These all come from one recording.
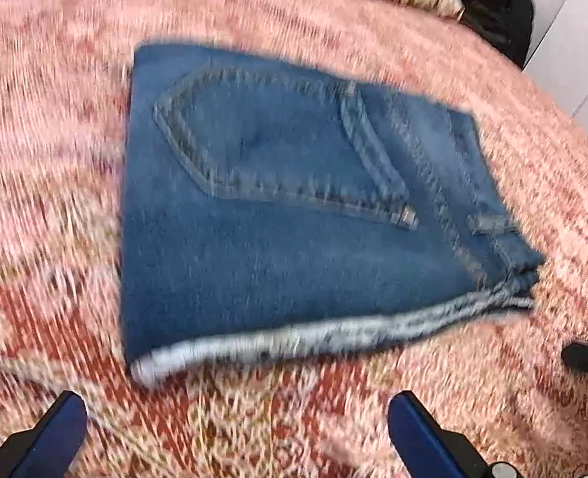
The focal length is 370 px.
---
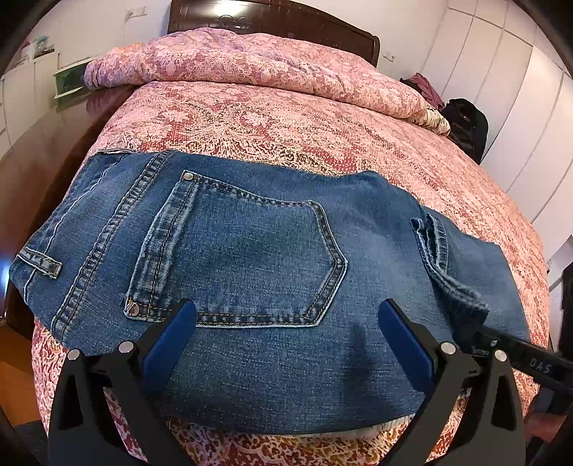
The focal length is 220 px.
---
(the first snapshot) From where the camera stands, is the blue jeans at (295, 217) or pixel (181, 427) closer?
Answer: pixel (181, 427)
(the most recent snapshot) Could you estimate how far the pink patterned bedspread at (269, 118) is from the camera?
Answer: 31.8cm
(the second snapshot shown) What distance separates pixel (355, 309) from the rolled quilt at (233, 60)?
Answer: 66.2cm
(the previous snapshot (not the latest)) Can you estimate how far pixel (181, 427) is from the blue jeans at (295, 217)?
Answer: 9.5cm
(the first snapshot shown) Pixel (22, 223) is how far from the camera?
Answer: 13.1cm
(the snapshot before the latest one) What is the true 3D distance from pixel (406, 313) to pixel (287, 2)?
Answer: 56.4cm
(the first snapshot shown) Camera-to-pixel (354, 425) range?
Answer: 12.6cm
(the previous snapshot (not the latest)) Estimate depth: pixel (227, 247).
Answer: 13.4cm
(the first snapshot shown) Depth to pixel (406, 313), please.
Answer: 14.9cm
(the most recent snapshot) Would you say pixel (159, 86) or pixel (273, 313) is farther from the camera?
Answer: pixel (159, 86)
